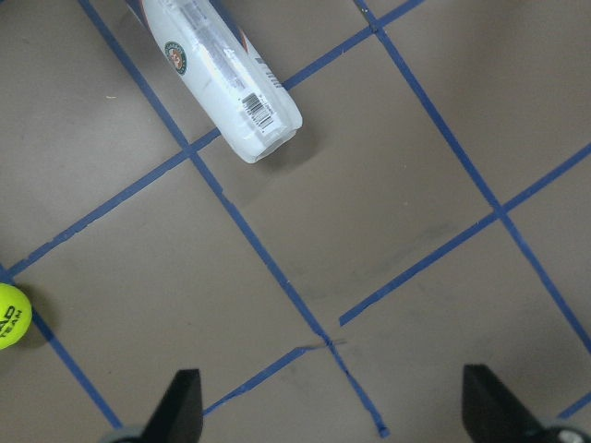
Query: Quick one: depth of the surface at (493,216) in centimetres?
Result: 47.0 centimeters.
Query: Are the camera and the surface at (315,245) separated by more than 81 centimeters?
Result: No.
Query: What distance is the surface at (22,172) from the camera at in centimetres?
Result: 44.5 centimeters.
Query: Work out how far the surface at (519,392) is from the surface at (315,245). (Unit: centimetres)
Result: 28.4 centimeters.
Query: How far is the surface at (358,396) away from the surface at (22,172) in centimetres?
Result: 43.0 centimeters.
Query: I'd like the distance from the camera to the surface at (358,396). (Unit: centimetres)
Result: 47.0 centimeters.
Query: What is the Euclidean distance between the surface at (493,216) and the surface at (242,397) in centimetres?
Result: 33.8 centimeters.
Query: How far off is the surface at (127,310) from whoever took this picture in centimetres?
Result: 45.6 centimeters.
